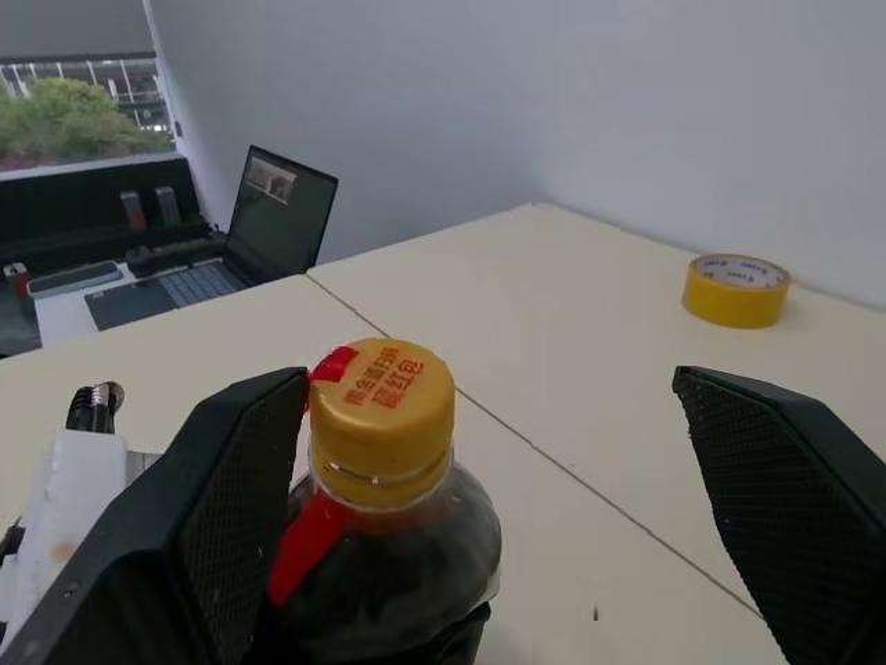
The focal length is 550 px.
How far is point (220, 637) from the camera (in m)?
0.065
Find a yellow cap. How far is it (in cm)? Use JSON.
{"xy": [382, 412], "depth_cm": 9.4}
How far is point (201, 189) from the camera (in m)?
1.446
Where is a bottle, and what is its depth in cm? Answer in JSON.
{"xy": [385, 574], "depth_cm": 10.6}
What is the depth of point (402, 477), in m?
0.097
